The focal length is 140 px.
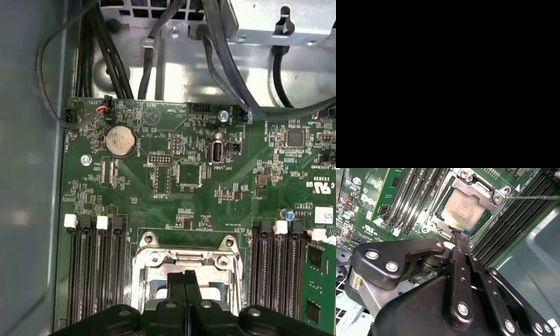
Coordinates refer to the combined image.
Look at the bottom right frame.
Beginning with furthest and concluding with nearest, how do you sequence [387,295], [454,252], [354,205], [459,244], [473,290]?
1. [354,205]
2. [459,244]
3. [454,252]
4. [473,290]
5. [387,295]

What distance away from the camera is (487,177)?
0.15m

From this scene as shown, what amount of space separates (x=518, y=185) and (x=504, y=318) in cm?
14.8

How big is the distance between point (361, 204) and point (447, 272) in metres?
0.14

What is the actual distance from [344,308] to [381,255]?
0.20 m

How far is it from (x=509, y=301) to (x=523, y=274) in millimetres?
76

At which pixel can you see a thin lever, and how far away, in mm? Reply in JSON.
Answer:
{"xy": [532, 197], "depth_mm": 123}

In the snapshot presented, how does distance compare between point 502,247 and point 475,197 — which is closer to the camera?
point 475,197

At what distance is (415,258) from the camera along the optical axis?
9.6 centimetres

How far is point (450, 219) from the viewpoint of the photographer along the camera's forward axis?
170 mm

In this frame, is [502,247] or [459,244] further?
[502,247]

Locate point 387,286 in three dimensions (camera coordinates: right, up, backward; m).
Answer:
(-0.029, -0.017, -0.068)

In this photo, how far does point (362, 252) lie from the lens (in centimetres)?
6.8

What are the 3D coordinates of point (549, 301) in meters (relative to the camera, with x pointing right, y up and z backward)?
(0.092, -0.046, -0.125)

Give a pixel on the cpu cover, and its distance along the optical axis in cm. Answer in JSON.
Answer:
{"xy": [495, 198], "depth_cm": 15.8}

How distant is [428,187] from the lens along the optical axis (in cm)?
15.6

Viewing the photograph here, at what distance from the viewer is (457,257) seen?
10.8cm

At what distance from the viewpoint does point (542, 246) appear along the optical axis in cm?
16.1

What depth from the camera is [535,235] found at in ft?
0.58
